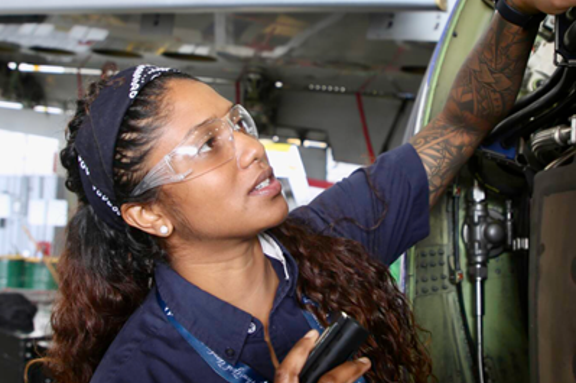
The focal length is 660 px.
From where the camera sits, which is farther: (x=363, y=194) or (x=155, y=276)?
(x=363, y=194)

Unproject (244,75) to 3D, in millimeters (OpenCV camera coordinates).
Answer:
(-285, -766, 4339)

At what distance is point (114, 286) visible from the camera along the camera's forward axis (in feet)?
3.89

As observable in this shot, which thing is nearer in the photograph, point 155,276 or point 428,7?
point 155,276

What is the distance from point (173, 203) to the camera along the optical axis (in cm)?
107

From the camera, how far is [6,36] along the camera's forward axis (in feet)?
12.5

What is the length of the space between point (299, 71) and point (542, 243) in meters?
3.13

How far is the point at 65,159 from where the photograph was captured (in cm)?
115

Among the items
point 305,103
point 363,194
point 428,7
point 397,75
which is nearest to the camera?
point 363,194

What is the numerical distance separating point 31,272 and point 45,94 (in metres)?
3.78

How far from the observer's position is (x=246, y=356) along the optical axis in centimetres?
106

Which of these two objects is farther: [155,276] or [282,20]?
[282,20]

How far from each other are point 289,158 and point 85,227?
3584 mm

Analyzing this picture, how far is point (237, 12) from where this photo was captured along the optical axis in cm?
294

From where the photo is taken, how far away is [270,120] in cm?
476

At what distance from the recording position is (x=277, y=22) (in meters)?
3.12

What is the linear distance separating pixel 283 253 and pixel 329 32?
2225mm

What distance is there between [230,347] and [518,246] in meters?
0.74

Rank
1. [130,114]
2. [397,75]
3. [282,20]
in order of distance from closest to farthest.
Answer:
[130,114] < [282,20] < [397,75]

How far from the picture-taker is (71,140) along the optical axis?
44.4 inches

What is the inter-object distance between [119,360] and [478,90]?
839mm

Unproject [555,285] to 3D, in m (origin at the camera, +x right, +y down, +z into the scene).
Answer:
(0.44, 0.16, 1.08)

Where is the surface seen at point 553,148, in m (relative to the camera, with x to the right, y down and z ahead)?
(0.52, -0.08, 1.25)
